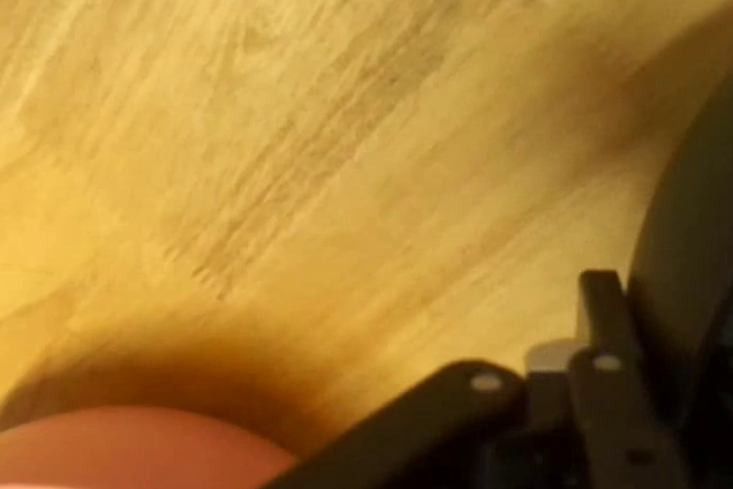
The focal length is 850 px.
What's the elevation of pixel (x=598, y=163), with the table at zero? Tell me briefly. Pixel (x=598, y=163) is 0mm above the table.
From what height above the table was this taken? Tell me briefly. The camera is 210mm above the table.
